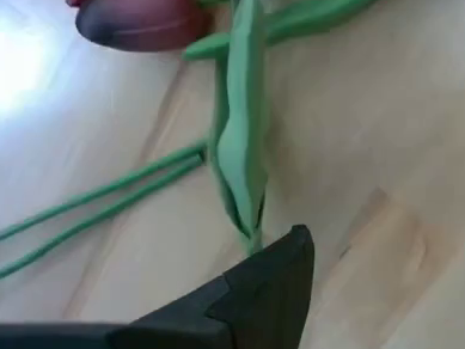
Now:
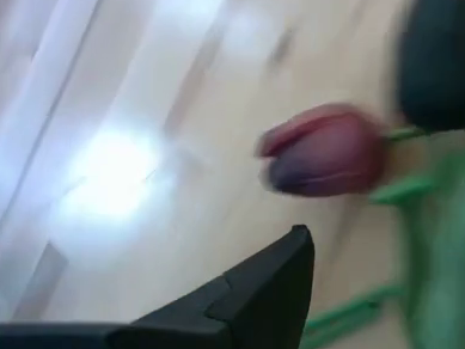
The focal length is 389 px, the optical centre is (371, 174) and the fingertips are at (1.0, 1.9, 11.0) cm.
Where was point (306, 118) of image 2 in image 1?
out of view
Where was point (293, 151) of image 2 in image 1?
[99, 1]
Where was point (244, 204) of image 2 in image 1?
[75, 56]
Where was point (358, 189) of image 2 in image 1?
[181, 45]
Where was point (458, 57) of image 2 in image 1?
out of view
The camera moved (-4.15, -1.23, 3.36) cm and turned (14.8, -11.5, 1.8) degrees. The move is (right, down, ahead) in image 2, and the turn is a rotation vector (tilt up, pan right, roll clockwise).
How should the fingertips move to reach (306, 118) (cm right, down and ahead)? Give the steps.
Same point in image 1: out of view, so can't triangulate
Depth by eye ≈ 13.3 cm
Right of the camera = (x - centre x) * depth / focal length = (306 - 371) * 13.3 / 389 = -2.2 cm
Down from the camera = (y - centre y) * depth / focal length = (118 - 174) * 13.3 / 389 = -1.9 cm
From the fingertips = (right, down, depth) - fingertips = (-2.2, -1.9, 13.3) - (1.0, 1.9, 11.0) = (-3.2, -3.8, 2.3) cm
Between the fingers? no
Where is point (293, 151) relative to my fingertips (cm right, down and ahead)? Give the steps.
Same point in image 1: (99, 1)
Lens distortion: small
Corrected for the turn = (99, 1) rotated by (-14.8, 11.5, -1.8) degrees = (213, 129)
Disparity in x = 213 - 293 = -80 px
Pixels from centre = 213 - 371 = -158 px
Depth = (focal length * move right - pixels from centre * move ahead) / disparity = (389 * (-4.15) - (-158) * 3.36) / (-80) = (-1614.35 - (-530.88)) / (-80) = -1083.47 / (-80) = 13.5 cm
Right of the camera = (x - centre x) * depth / focal length = (293 - 371) * 13.5 / 389 = -2.7 cm
Down from the camera = (y - centre y) * depth / focal length = (151 - 174) * 13.5 / 389 = -0.8 cm
From the fingertips = (right, down, depth) - fingertips = (-2.7, -0.8, 13.5) - (1.0, 1.9, 11.0) = (-3.7, -2.7, 2.5) cm
Between the fingers? no
